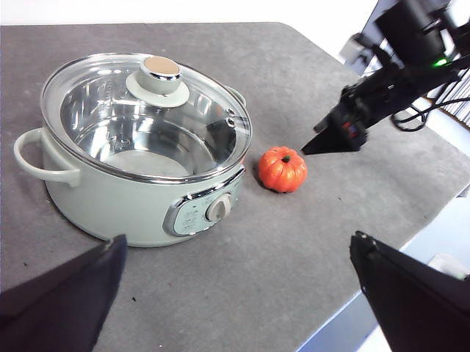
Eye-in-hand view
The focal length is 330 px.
Prompt: Would packing the pumpkin at (281, 168) away shrink the tally of items left of the gripper in the camera's view?
(1) yes
(2) no
Response: (2)

Prompt: Would cropping away the left half of this picture keep the lid at (141, 116) in view?
(1) no
(2) yes
Response: (1)

Prompt: Filling the blank in 'the pumpkin at (281, 168) is to the ___ of the lid at (141, 116)', which word makes it false, right or left?
(1) right
(2) left
Response: (2)

Prompt: If the photo is revealed on screen with a downward wipe, which of the lid at (141, 116) or the knob at (219, 209) shows up first?
(1) the knob
(2) the lid
Response: (2)

